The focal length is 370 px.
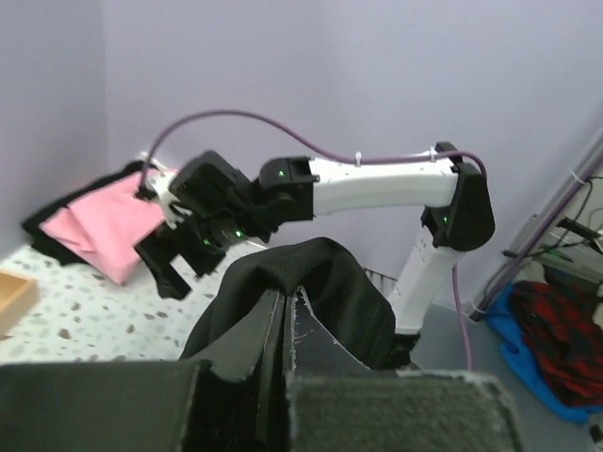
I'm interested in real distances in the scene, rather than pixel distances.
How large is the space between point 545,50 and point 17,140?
98.0cm

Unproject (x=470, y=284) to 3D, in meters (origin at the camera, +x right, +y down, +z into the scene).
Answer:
(0.408, 0.139, 0.914)

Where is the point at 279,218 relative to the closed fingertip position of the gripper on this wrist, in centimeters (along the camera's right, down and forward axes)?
(-2.5, -3.6, 28.6)

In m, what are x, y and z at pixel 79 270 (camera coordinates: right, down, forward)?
(-0.447, 0.082, 0.714)

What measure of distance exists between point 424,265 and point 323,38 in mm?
482

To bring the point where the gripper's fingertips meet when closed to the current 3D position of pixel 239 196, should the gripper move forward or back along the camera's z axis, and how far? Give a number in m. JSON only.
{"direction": "forward", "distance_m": 0.282}

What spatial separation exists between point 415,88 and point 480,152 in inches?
7.60

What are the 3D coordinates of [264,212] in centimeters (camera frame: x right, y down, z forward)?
(-5.0, -1.9, 42.8)

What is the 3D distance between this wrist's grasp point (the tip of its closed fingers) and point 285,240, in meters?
0.824

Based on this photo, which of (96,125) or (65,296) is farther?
(96,125)

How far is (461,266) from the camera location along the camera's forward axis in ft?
2.924

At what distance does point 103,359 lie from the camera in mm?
590

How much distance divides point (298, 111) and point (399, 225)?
0.361 m

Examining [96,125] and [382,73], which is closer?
[382,73]

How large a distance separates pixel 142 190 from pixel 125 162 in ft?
1.794

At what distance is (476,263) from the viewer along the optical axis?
880 mm

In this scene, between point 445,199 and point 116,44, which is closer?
point 445,199

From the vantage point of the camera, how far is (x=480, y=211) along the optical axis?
0.473m

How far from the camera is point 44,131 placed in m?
0.727

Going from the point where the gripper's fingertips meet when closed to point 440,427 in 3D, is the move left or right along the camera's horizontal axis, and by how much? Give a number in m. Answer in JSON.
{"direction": "right", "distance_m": 0.019}

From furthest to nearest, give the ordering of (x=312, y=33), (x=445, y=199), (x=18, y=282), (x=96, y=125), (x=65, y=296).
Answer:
(x=96, y=125), (x=312, y=33), (x=65, y=296), (x=18, y=282), (x=445, y=199)

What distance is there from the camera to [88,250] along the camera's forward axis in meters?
0.706

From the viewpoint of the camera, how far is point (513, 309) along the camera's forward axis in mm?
911

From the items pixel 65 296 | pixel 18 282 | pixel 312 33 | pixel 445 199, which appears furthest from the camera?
pixel 312 33

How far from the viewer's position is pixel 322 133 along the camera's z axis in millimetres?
811

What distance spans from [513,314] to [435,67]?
0.620m

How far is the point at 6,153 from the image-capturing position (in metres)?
0.663
